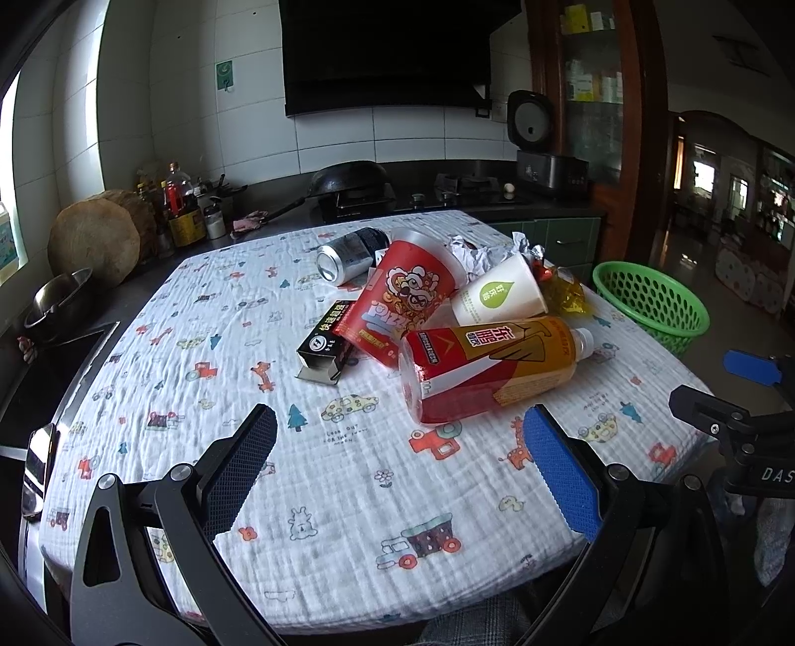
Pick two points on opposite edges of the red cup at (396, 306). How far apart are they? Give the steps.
Physical span ≈ 11.9 cm
Endpoints: (367, 352), (439, 241)
Apparent span = sqrt((439 - 367)^2 + (352 - 241)^2) = 132 px
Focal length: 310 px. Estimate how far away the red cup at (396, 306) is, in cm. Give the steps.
Distance from the camera = focal length * physical span / apparent span = 310 * 11.9 / 132 = 27.9 cm
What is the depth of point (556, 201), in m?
1.055
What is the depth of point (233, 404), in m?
0.264
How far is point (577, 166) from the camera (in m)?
0.990
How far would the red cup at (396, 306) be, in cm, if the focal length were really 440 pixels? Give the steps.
Distance from the camera = focal length * physical span / apparent span = 440 * 11.9 / 132 = 39.7 cm
